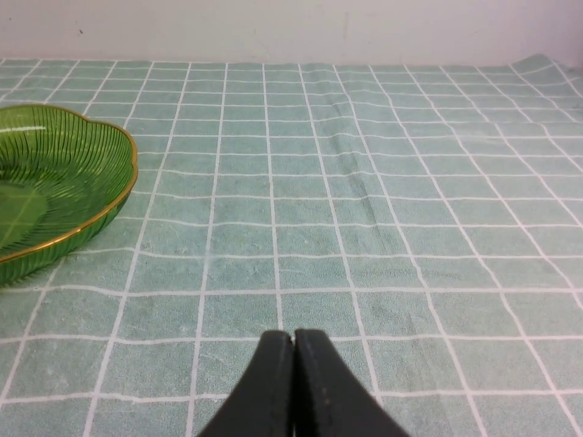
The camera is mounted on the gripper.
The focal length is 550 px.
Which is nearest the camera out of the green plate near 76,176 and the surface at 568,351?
the surface at 568,351

